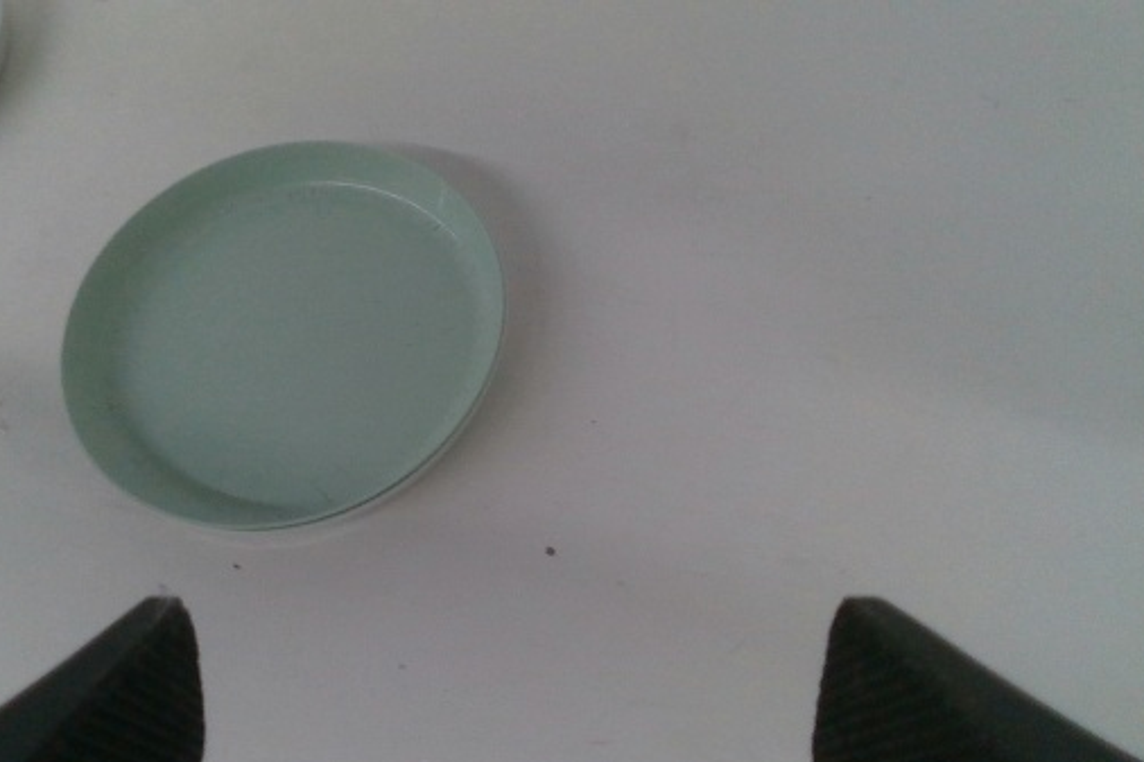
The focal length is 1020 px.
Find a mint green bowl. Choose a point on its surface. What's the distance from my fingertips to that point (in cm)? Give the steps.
Where the fingertips would meet: pixel (512, 677), depth ≈ 11.9 cm
Mint green bowl: pixel (286, 324), depth ≈ 44.1 cm
Ahead = object depth − fingertip depth = 44.1 − 11.9 = 32.2 cm
Right of the fingertips ≈ -8.0 cm
Down from the fingertips ≈ -6.6 cm
Straight-line distance = √(ahead² + right² + down²) = √(32.2² + (-8.0)² + (-6.6)²) = 33.8 cm
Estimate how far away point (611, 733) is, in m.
0.35
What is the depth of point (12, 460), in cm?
44.2
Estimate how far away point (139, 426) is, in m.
0.42
